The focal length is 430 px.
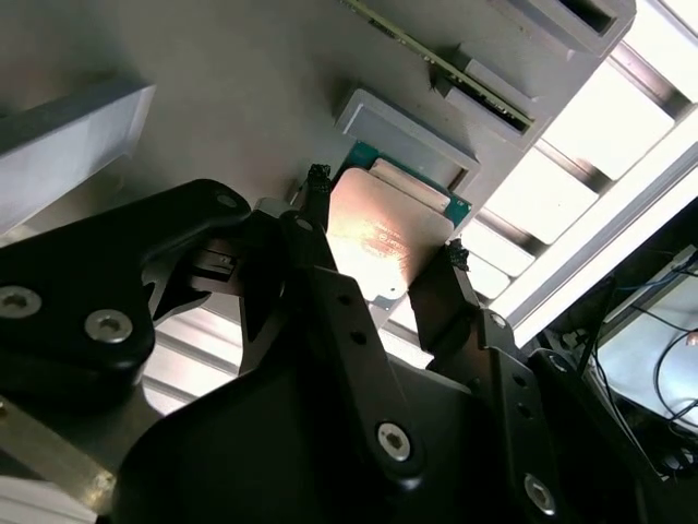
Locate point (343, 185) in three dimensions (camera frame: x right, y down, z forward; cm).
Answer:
(-0.1, -2.3, 13.4)

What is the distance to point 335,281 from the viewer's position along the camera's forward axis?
90mm

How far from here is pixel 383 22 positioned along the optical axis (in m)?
0.139

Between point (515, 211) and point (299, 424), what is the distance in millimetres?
165

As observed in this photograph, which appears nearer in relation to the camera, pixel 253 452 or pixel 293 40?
pixel 253 452

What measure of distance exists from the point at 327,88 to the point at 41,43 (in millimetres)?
108

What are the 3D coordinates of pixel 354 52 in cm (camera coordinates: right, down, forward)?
(0.3, -7.6, 15.9)

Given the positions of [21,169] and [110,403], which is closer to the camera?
[110,403]

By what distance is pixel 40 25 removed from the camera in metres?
0.157

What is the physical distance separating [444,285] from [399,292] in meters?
0.022

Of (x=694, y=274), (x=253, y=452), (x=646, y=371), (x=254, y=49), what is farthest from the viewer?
(x=646, y=371)

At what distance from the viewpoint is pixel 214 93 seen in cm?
16.8

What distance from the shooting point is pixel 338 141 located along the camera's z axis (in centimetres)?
17.7

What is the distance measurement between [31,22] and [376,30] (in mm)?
126

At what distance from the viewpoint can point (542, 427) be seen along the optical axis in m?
0.081

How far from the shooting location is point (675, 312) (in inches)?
44.59

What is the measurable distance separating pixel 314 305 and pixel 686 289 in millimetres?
1330

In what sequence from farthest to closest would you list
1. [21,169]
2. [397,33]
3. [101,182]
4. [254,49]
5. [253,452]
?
[101,182]
[254,49]
[397,33]
[21,169]
[253,452]

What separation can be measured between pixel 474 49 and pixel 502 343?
109 millimetres

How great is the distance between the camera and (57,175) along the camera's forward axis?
13.1 centimetres

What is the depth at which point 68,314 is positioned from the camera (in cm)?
6.2

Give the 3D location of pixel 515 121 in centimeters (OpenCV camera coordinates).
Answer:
(5.9, -4.8, 15.1)

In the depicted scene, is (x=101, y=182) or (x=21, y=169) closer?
(x=21, y=169)
